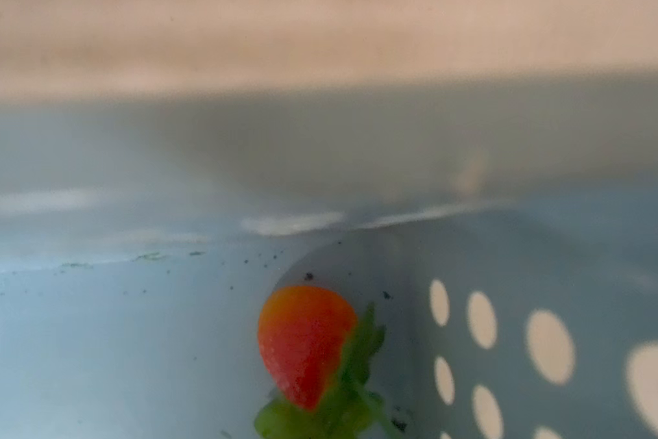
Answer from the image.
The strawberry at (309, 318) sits 10.5 centimetres from the camera.
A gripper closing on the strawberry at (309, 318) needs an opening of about 2.2 centimetres.
